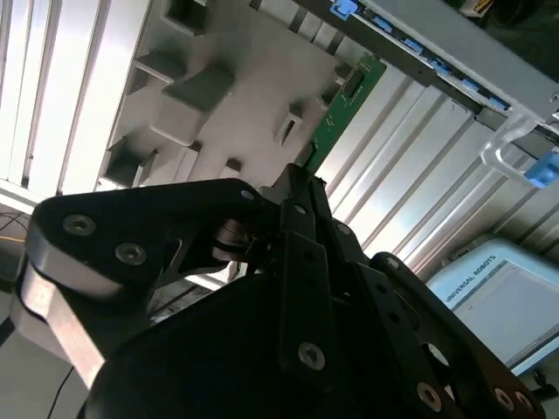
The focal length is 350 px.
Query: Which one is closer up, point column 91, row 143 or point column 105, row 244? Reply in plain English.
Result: Should be point column 105, row 244.
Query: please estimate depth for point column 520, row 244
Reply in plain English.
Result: 419 millimetres.
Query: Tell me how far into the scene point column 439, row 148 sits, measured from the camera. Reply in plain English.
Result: 366 millimetres, roughly.
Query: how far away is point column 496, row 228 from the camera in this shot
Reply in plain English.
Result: It's roughly 410 millimetres from the lens.
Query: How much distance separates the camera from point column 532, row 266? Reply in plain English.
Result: Somewhere near 400 millimetres.
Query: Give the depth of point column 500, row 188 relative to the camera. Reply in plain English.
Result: Point column 500, row 188 sits about 386 millimetres away.
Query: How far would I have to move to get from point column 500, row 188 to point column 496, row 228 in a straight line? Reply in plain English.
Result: That's roughly 54 millimetres.
